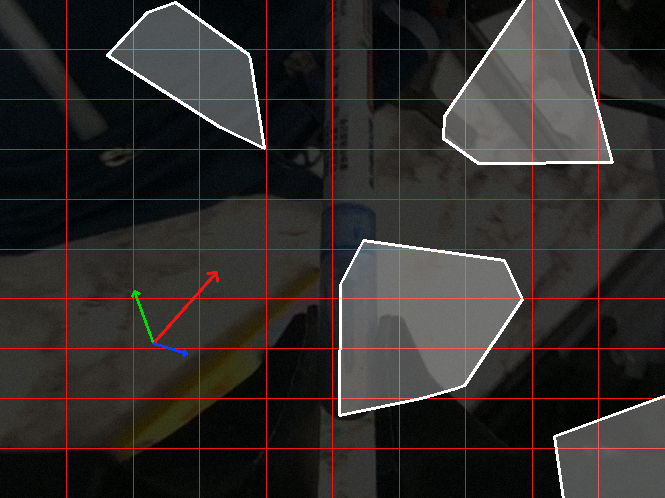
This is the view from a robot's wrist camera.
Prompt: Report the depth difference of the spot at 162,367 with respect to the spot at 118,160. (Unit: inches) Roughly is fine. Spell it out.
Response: three inches

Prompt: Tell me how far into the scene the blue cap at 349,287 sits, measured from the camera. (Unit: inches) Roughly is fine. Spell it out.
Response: six inches

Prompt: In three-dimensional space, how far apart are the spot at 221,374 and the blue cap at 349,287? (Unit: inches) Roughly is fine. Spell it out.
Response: nine inches

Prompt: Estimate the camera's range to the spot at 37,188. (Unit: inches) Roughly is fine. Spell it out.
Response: eleven inches

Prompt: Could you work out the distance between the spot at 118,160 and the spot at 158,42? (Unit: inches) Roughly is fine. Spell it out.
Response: two inches

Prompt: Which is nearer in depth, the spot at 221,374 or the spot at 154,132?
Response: the spot at 154,132

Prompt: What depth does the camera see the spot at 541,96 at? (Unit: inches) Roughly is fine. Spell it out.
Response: twenty-three inches

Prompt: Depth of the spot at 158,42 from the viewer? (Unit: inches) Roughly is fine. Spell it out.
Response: twelve inches

